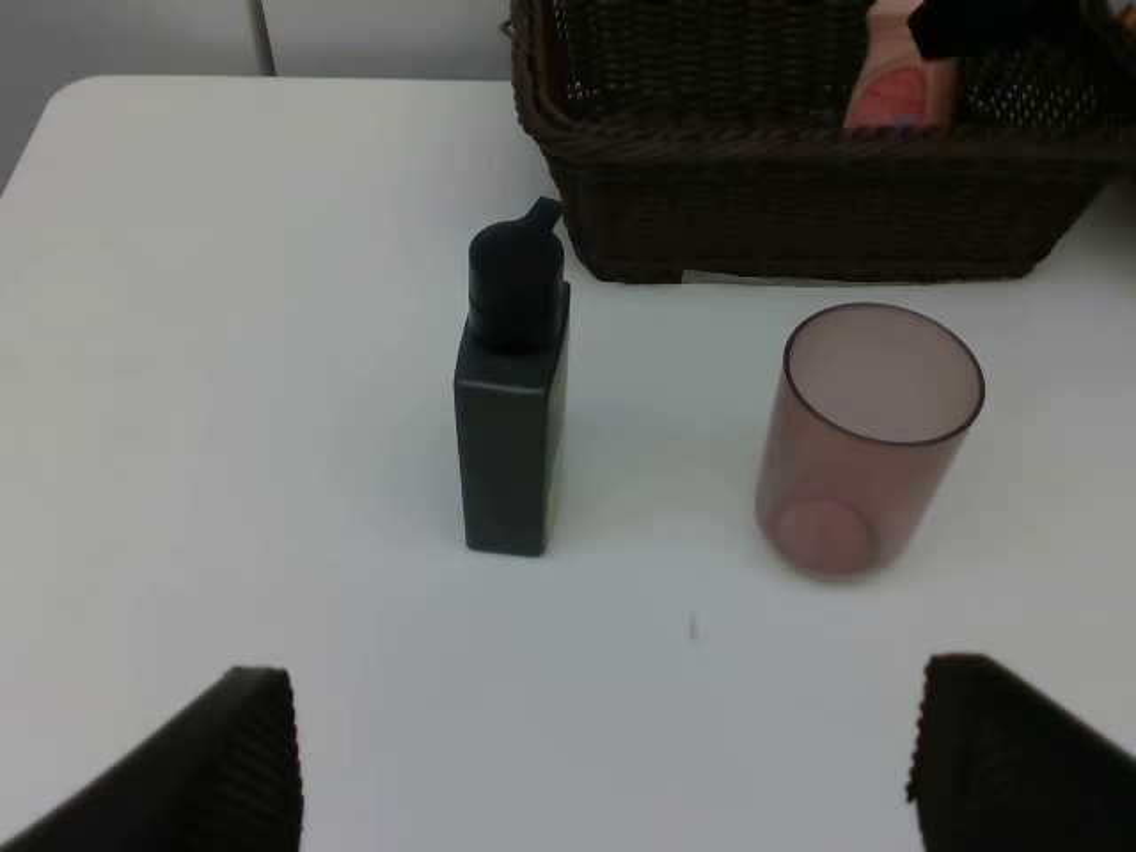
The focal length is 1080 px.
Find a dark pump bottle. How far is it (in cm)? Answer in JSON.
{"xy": [510, 377], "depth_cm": 36.6}
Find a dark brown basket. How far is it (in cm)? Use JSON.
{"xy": [677, 110], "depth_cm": 64.2}
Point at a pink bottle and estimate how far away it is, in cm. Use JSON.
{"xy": [906, 89], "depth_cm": 51.8}
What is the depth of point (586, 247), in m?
0.532
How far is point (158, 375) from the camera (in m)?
0.502
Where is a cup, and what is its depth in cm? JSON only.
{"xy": [881, 391], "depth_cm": 41.1}
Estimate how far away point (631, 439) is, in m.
0.483
